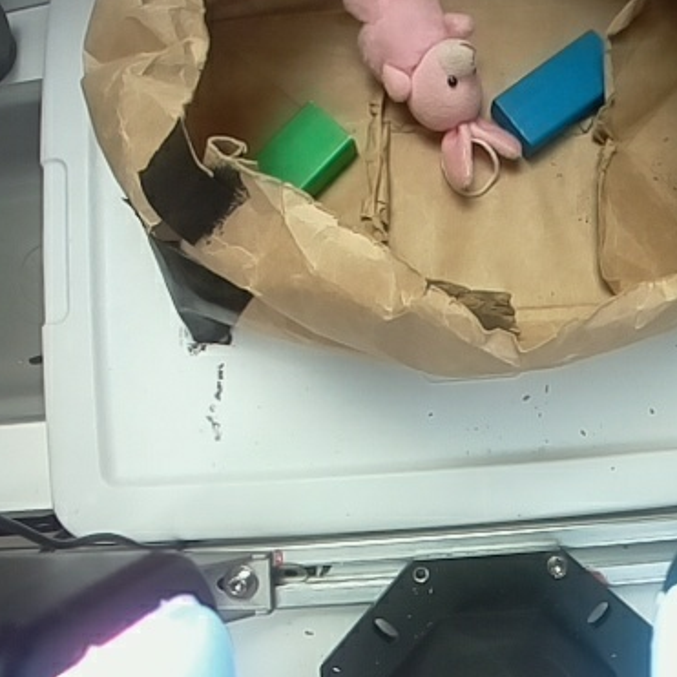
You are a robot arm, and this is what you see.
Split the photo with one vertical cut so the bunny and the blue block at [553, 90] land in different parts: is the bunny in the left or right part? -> left
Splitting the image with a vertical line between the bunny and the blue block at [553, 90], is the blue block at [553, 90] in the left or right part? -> right
